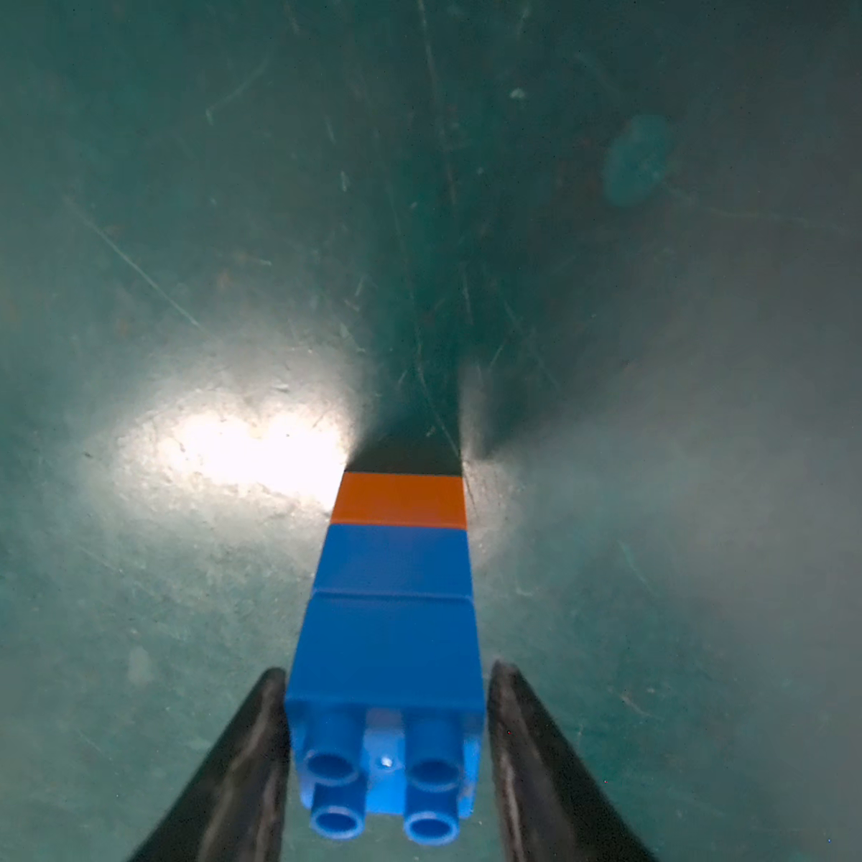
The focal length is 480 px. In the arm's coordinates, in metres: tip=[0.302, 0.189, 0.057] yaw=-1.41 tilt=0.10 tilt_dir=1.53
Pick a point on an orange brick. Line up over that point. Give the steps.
Orange brick: pixel (378, 498)
Going straight down, the gripper lands at: (372, 702)
Gap right in the image ≈ -0.001 m
Gap up in the image ≈ 0.023 m
Image right, in the arm's axes = (cos(yaw), sin(yaw)) = (cos(-1.41), sin(-1.41)) = (0.160, -0.987)
Image up, in the arm's axes = (-sin(yaw), cos(yaw)) = (0.987, 0.160)
Move = gap right × image right + gap up × image up = -0.001 × (0.160, -0.987) + 0.023 × (0.987, 0.160) = (0.023, 0.005) m
Target = tip + move = (0.302, 0.189) + (0.023, 0.005) = (0.325, 0.194) m
Length of the move = √(0.023² + 0.005²) = 0.024 m
Lined up before moving (within 0.02 m)? 0.024 ≥ 0.02, so no
